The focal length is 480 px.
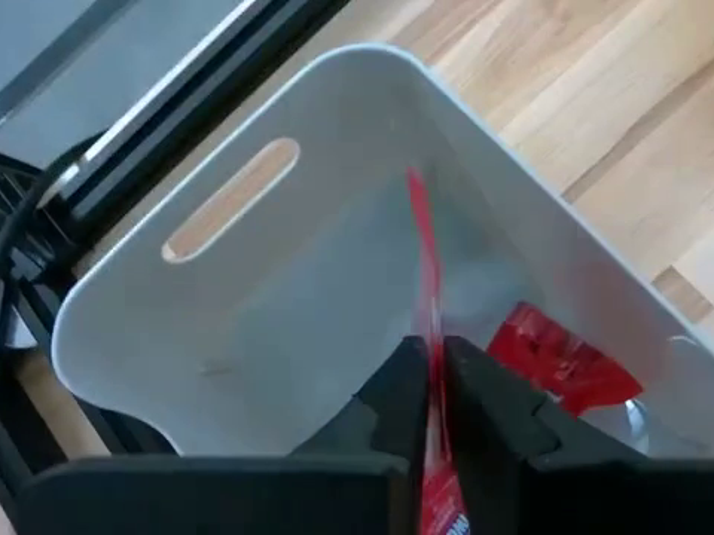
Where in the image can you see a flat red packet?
(433, 300)

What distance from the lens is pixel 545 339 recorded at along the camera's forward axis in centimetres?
18.1

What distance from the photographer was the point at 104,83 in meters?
1.226

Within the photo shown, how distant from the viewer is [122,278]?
0.507ft

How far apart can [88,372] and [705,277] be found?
0.220m

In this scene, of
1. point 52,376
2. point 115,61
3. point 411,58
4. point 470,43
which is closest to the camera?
point 411,58

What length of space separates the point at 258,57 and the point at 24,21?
150.3 cm

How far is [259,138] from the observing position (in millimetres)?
146

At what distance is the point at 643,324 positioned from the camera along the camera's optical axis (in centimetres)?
12.7

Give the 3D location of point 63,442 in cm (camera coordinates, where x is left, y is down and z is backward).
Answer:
(13.8, 8.2, -23.4)

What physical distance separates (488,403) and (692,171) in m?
0.170

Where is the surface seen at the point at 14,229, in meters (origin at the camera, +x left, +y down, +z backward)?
(0.142, -0.016, -0.209)

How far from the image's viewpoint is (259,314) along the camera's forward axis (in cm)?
21.5

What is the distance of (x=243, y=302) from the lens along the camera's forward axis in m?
0.212

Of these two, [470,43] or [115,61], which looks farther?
[115,61]

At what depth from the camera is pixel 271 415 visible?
0.681 ft

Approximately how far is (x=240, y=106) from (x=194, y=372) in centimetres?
12.5

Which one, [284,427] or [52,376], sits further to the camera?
[52,376]
